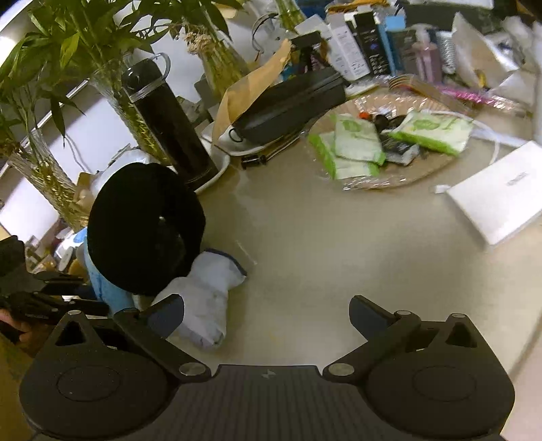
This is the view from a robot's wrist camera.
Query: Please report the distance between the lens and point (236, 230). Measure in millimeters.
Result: 319
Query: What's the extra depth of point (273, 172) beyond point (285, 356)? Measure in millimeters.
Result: 182
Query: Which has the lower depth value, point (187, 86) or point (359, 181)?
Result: point (359, 181)
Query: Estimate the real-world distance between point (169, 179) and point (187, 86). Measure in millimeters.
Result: 853
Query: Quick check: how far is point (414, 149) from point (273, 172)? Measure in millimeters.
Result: 205
